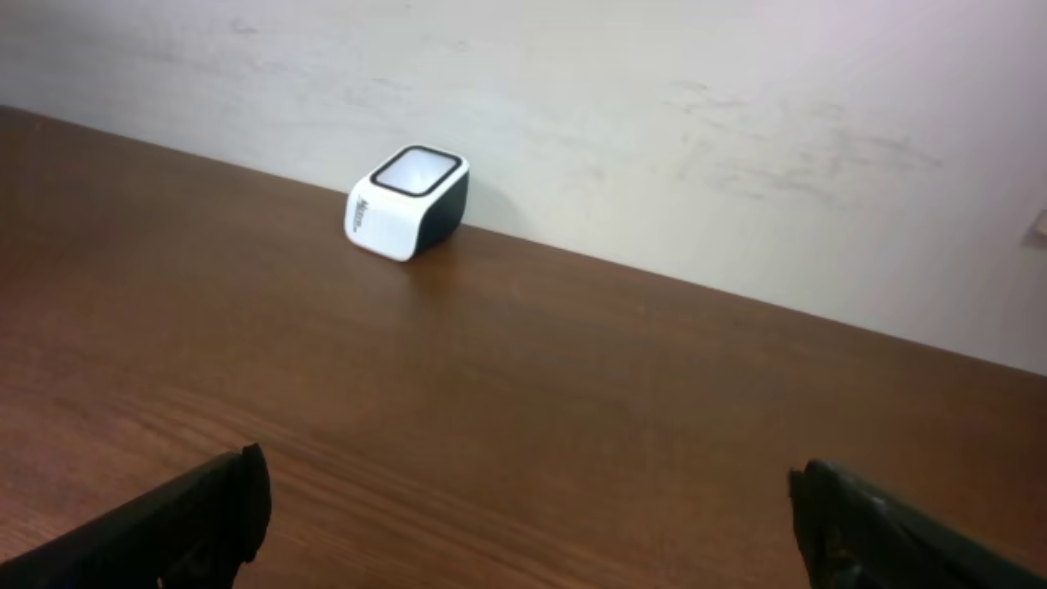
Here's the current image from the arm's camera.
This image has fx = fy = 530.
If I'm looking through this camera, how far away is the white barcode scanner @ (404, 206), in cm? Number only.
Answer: 52.8
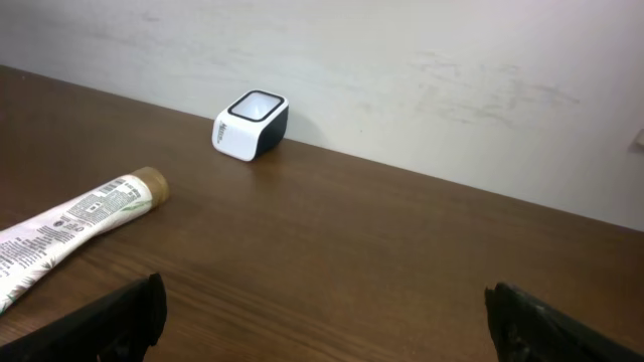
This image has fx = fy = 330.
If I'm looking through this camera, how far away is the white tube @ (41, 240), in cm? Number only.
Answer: 27.4
